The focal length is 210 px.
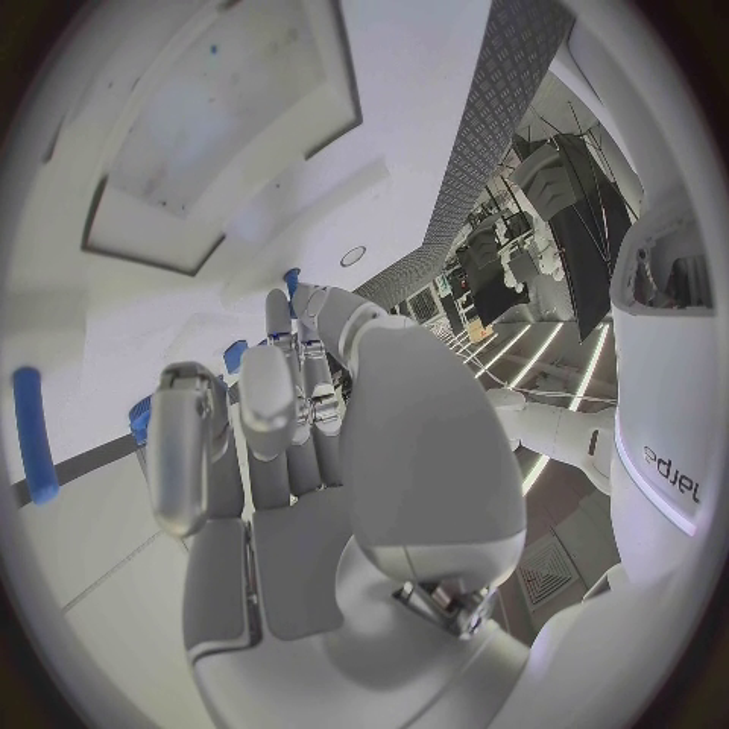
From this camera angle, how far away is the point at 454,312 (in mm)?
3250

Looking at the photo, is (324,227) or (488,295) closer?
(324,227)

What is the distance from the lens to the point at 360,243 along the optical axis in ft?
0.45

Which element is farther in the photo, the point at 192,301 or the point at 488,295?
the point at 488,295

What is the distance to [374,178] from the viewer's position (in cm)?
8.4

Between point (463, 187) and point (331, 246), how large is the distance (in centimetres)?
13.0

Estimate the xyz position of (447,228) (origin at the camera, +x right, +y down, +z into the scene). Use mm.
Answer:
(110, -131, 215)

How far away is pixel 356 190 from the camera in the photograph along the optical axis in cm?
8.5

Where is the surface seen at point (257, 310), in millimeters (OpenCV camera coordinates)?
(-71, -30, 134)

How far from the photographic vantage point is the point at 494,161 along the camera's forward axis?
0.12 meters

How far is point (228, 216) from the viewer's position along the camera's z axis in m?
0.05

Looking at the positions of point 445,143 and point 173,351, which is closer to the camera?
point 445,143

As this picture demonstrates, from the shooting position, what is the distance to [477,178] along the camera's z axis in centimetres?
13.2

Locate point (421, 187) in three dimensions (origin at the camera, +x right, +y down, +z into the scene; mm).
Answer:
(42, -91, 111)

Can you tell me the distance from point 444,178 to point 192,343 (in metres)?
0.20

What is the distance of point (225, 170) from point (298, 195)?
3.9cm

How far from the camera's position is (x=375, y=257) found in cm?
17.3

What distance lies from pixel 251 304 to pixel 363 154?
0.10m

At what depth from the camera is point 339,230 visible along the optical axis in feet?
0.35

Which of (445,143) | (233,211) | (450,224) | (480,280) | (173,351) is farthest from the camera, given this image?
(480,280)

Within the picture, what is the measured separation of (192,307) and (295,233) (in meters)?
0.06

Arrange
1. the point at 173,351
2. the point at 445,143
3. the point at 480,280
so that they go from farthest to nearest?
the point at 480,280 > the point at 173,351 > the point at 445,143

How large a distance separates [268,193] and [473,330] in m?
3.74
